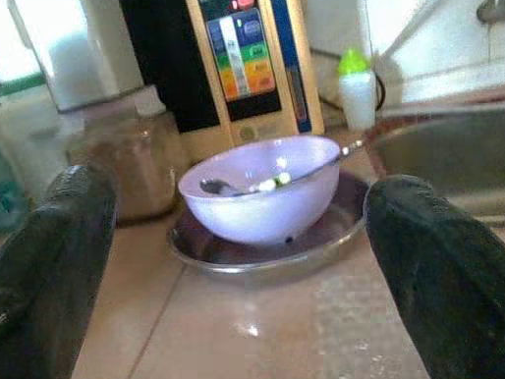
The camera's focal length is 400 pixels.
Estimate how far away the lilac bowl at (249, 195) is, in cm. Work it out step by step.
Real size ≈ 12.4 cm
Endpoints: (189, 208), (338, 178)
Size in pixels = √((338 - 189)² + (208 - 178)²) = 152 px
Distance = focal length × real size / size in pixels = 400 × 12.4 / 152 = 32.6 cm
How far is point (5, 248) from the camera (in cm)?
6.6
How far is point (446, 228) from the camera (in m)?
0.07
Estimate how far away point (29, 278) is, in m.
0.06
